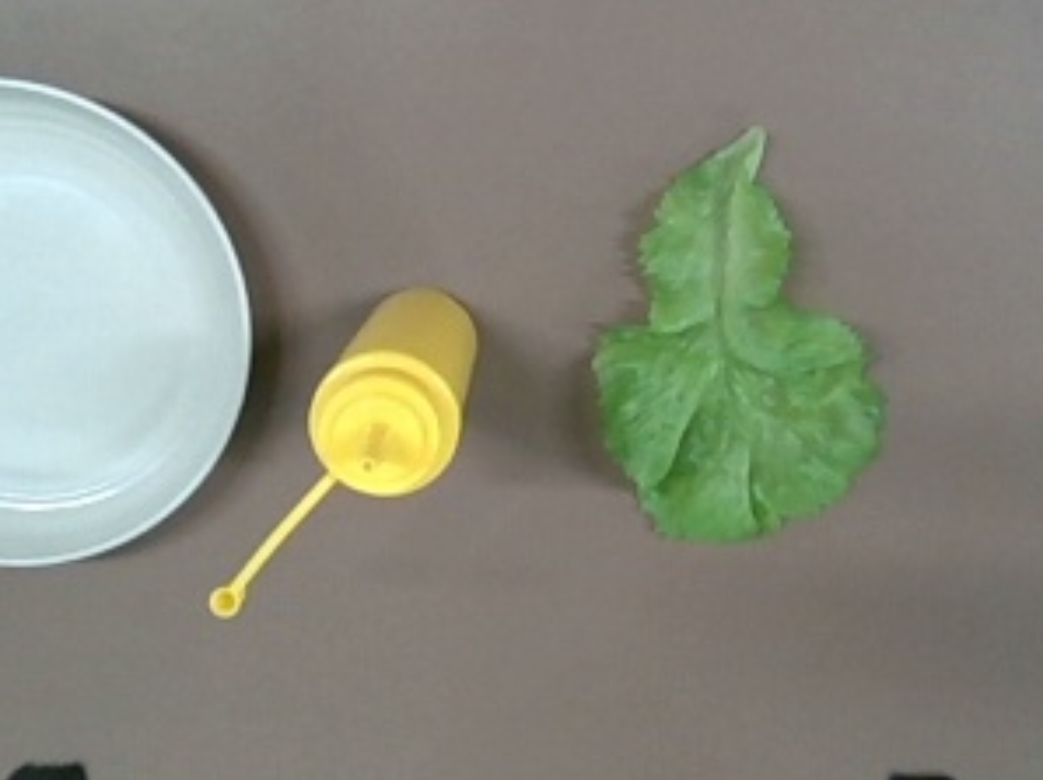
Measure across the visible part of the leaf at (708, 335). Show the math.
Real size: about 13.8 cm
Opposite edges: (654, 224), (796, 516)
Apparent size = sqrt((796 - 654)^2 + (516 - 224)^2) = 325 px
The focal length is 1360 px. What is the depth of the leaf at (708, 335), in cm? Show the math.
Distance = focal length * real size / apparent size = 1360 * 13.8 / 325 = 57.7 cm
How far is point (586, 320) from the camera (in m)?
0.57
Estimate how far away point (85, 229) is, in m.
0.55
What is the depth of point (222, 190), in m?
0.56
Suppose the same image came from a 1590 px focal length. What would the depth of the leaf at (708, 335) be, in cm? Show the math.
Distance = focal length * real size / apparent size = 1590 * 13.8 / 325 = 67.5 cm
